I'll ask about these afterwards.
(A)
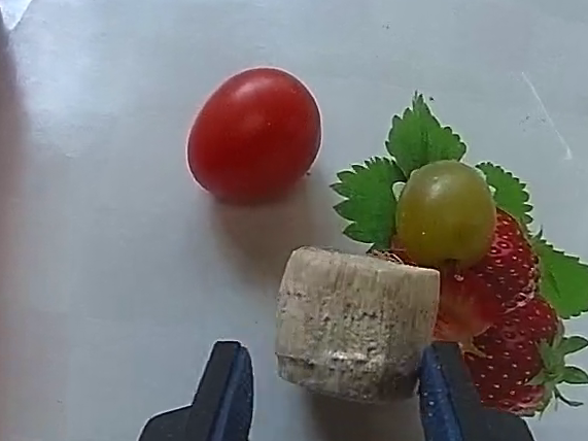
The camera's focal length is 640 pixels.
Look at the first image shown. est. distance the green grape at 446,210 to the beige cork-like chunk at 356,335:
4.4 cm
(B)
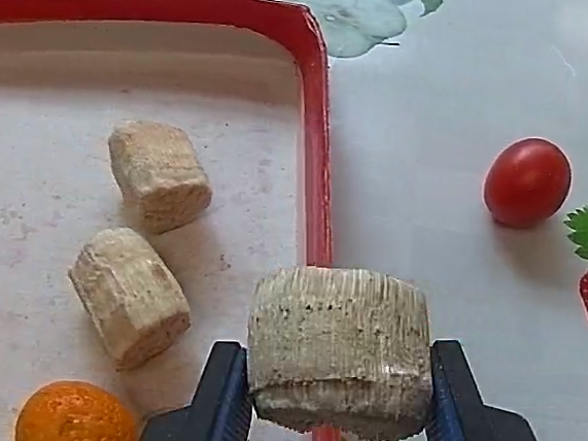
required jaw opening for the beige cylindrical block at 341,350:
3.2 cm
